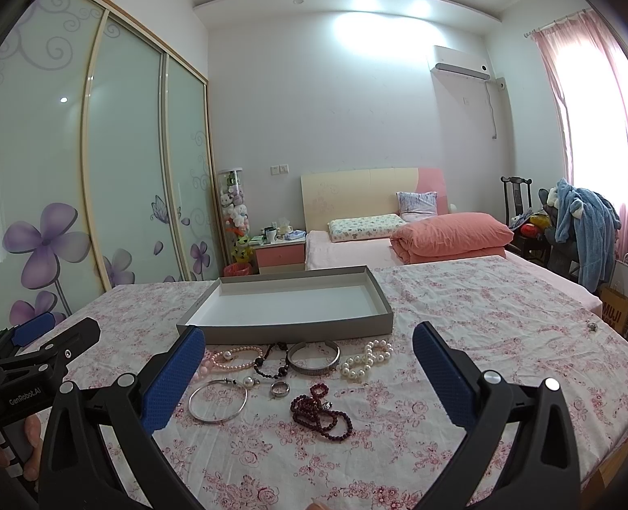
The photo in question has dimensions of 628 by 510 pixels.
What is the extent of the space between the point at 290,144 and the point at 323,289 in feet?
6.951

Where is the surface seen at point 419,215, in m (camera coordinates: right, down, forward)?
(0.972, -0.362, 2.157)

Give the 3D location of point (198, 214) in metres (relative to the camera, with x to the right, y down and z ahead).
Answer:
(-0.998, -0.354, 1.985)

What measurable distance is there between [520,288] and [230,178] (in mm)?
2308

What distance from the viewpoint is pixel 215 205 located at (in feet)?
7.699

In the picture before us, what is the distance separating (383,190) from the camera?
7.562ft

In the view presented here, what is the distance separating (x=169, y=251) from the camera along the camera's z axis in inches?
60.64

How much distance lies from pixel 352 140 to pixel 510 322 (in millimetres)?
2314

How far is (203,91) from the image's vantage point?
2006 mm

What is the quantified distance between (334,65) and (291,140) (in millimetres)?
956

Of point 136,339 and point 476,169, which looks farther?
point 476,169

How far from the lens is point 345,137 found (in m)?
2.244

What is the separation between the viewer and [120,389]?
0.173 ft

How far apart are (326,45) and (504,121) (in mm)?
2309

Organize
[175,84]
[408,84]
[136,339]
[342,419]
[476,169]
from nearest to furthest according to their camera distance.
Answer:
1. [342,419]
2. [136,339]
3. [175,84]
4. [408,84]
5. [476,169]

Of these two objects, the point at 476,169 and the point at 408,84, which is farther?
the point at 476,169

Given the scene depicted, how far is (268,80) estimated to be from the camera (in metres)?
2.073

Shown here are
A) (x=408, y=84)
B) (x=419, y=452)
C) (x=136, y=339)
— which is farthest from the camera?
(x=408, y=84)

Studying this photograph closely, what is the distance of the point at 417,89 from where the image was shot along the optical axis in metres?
2.072

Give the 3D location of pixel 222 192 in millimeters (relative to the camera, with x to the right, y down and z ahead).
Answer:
(-864, -594, 2206)

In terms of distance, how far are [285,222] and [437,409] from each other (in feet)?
7.509

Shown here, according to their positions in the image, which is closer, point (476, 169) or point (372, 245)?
point (372, 245)

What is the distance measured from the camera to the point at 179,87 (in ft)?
5.010
